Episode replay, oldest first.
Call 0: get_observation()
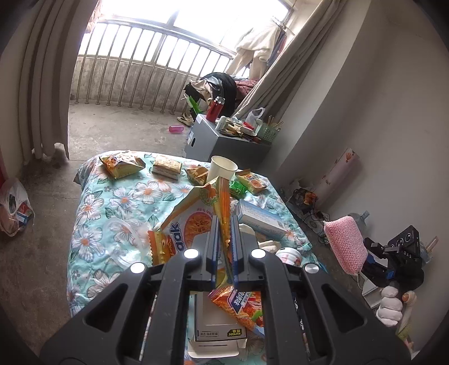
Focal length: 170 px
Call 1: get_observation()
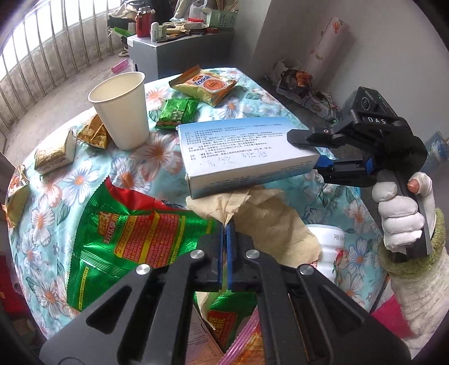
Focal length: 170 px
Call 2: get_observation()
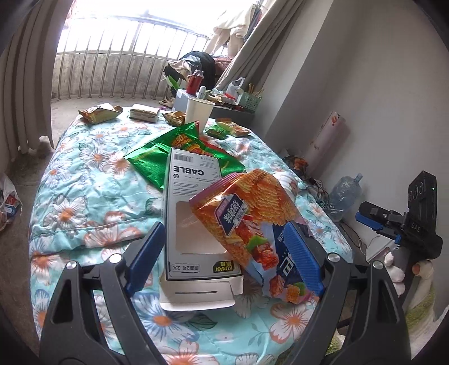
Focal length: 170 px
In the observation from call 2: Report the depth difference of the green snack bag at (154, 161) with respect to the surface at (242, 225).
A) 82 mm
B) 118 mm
A)
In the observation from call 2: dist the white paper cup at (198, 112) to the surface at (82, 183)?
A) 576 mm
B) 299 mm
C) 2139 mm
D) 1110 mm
B)
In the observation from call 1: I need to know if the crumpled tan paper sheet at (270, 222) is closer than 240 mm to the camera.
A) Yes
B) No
A)
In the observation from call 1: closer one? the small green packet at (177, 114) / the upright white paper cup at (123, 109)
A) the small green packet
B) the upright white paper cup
B)
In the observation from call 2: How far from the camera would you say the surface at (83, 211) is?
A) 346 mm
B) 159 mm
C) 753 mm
B)
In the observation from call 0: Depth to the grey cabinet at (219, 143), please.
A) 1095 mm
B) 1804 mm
A)
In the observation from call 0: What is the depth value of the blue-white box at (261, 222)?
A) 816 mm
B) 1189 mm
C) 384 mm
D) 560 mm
C)
